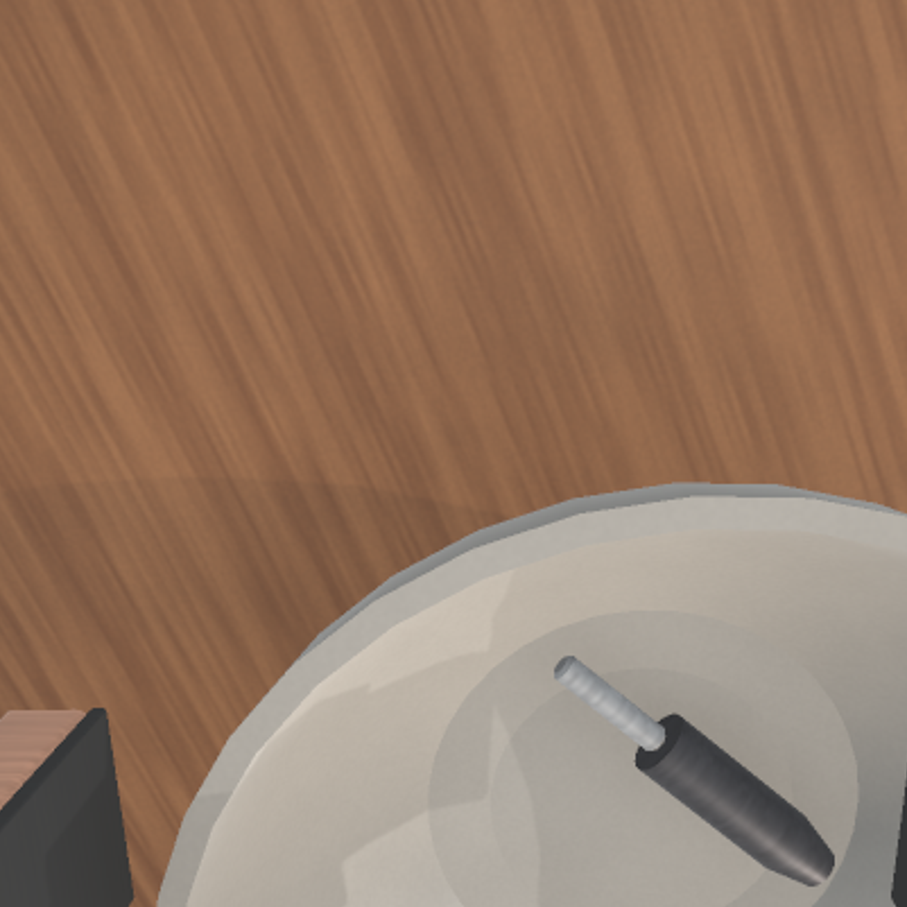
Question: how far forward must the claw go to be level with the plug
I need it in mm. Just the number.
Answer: 24

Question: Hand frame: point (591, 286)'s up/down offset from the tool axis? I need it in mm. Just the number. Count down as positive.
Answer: -53

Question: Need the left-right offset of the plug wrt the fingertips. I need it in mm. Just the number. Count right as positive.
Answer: +28

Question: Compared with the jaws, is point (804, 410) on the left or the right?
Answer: right

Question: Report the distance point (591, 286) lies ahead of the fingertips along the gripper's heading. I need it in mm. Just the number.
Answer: 38

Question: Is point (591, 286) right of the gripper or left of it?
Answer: right

